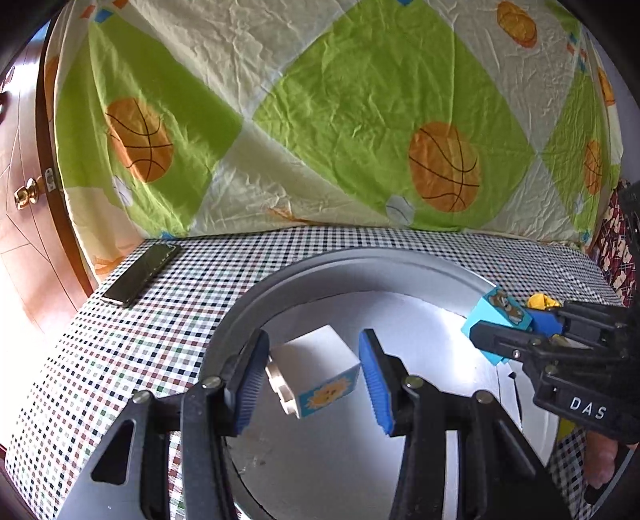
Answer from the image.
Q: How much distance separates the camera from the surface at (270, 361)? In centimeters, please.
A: 11.4 centimeters
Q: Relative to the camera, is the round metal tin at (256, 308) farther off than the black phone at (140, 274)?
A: no
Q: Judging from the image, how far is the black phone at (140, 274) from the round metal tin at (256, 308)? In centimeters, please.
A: 24.6 centimeters
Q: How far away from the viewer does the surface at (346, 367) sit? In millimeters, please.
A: 111 millimeters
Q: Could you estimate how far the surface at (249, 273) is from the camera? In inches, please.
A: 13.0 inches
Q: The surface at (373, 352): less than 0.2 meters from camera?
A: yes
